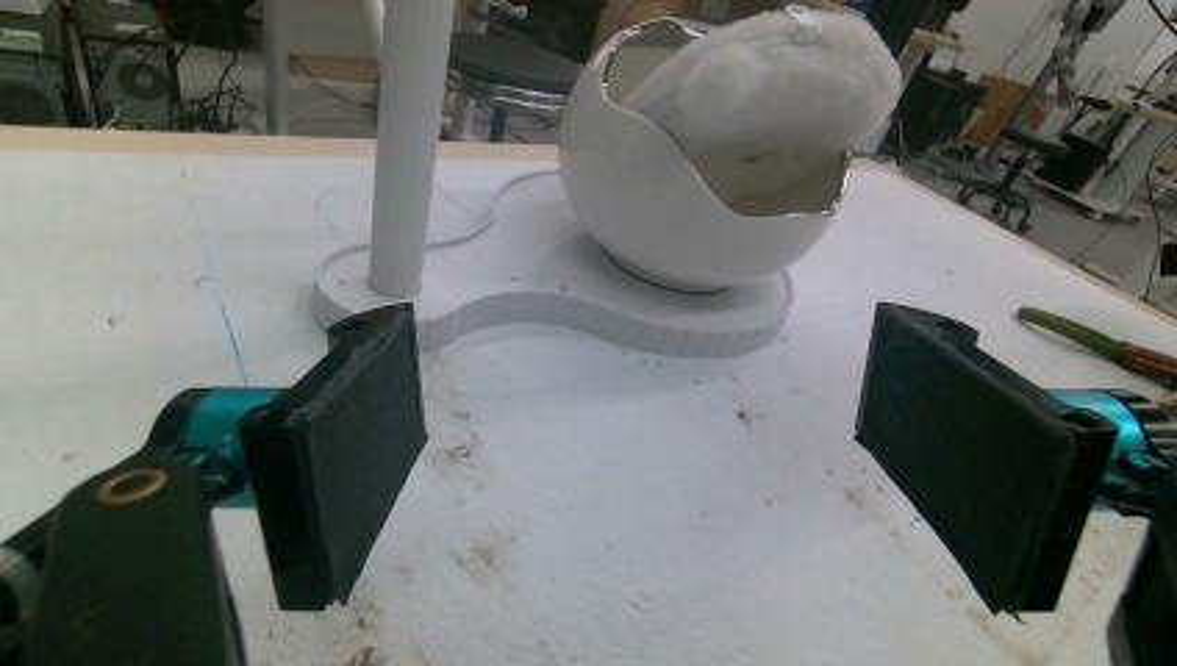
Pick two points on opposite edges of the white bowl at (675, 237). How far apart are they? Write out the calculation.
True span ≈ 12.2 cm
Opposite edges: (579, 83), (794, 258)
Span in pixels = √((794 − 579)² + (258 − 83)²) = 277 px
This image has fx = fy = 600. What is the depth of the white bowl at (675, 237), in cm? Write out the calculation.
Distance = focal length × true span ÷ span in pixels = 600 × 12.2 ÷ 277 = 26.4 cm
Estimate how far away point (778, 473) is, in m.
0.228
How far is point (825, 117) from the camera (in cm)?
23.5
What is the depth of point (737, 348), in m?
0.284
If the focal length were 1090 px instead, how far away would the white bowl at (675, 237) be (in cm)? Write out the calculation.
Distance = focal length × true span ÷ span in pixels = 1090 × 12.2 ÷ 277 = 48.0 cm
